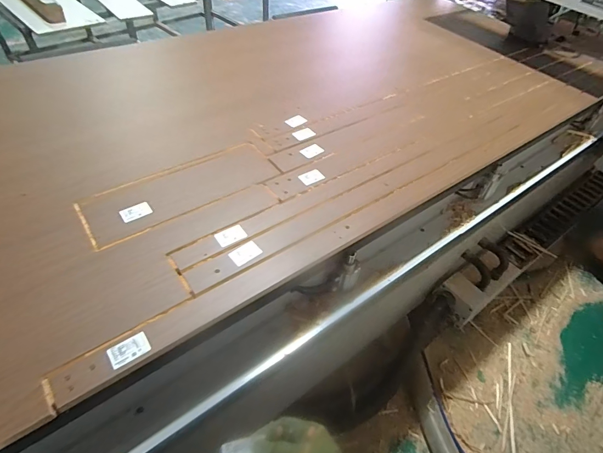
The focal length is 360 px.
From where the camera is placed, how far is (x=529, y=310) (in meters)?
1.826

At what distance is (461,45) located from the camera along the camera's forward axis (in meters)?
1.702

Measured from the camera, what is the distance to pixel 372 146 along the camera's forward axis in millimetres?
1071

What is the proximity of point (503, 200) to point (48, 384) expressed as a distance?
1.292m

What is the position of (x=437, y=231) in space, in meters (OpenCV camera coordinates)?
(0.413, 0.015, 1.067)

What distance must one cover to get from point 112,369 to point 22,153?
0.695 meters

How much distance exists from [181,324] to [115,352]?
112 millimetres

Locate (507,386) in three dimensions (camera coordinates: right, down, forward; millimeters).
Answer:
(935, 722, 1569)

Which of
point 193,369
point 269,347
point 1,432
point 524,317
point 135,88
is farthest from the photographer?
point 524,317

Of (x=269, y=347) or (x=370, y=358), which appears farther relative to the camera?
(x=370, y=358)

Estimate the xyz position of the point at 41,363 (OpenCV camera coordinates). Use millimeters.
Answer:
(-437, 231, 627)

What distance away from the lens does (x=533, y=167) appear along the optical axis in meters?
1.329

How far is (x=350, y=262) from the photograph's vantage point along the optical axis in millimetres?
858

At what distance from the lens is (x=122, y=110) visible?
50.33 inches

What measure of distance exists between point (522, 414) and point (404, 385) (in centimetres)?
52.4

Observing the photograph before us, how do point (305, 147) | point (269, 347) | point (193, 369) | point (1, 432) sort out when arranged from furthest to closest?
point (305, 147) → point (269, 347) → point (193, 369) → point (1, 432)

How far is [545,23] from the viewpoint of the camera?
161.0cm

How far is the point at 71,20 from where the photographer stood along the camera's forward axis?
82.60 inches

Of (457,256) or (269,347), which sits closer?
(269,347)

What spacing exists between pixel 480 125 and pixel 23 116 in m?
1.427

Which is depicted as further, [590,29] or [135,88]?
[590,29]

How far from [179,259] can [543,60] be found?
185.4cm

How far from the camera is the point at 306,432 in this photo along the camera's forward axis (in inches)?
17.80
